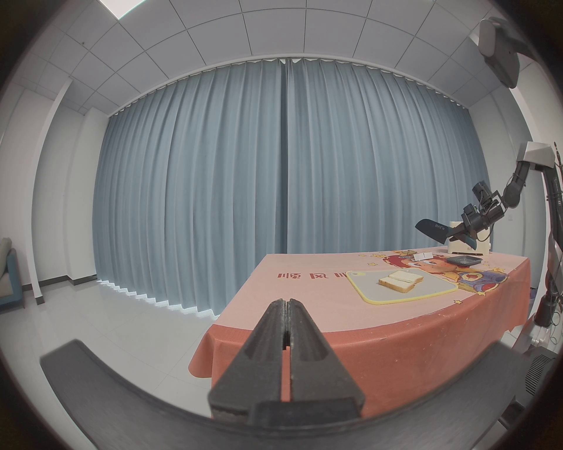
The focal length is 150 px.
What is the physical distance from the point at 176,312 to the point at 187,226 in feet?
3.073

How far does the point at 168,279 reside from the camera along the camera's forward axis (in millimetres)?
1300

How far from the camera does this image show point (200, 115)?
4.166 ft

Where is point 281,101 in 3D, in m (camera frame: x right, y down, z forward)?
(-0.004, -1.194, 1.232)

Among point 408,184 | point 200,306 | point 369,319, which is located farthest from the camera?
point 200,306

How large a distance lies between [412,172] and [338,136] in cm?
81.2

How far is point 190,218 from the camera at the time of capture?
1.289 metres

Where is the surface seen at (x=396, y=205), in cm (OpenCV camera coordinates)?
(103.0, -17.1, 117.1)

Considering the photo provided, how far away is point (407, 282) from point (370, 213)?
1053 mm

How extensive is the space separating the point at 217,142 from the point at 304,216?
1.045m

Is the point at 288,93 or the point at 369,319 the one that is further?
the point at 288,93

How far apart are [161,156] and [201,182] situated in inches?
26.11

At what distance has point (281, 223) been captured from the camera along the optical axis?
1249 millimetres

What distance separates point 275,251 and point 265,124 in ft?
3.715

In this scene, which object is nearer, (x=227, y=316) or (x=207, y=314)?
(x=227, y=316)

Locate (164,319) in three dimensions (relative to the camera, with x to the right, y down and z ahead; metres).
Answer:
(-1.145, 0.937, 1.109)

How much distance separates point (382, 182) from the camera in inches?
46.69

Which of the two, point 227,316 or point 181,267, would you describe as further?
point 181,267

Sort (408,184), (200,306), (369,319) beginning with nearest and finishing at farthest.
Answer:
(369,319) → (408,184) → (200,306)

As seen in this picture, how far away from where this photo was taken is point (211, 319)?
1.260 meters

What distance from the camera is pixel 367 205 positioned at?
1199 millimetres

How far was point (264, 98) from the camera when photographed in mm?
1236

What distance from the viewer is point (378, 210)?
46.62 inches
